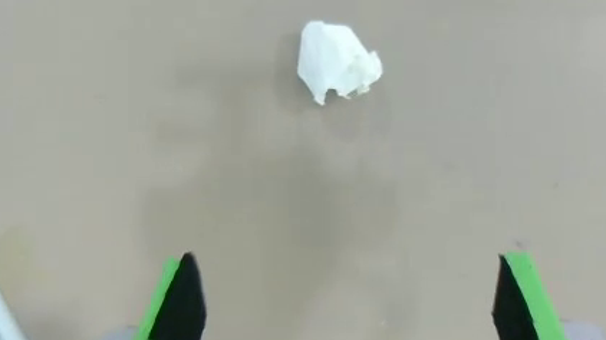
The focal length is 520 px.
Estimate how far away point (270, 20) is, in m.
0.33
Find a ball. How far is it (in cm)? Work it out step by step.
Position in the image: (336, 62)
Opposite edges: (300, 34), (364, 94)
Span in the image = sqrt((364 - 300)**2 + (94 - 34)**2) = 88 px
Real span ~ 5.5 cm
Depth = focal length * real span / span in the image = 520 * 5.5 / 88 = 32.5 cm
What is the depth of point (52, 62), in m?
0.30
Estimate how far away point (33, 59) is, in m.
0.29
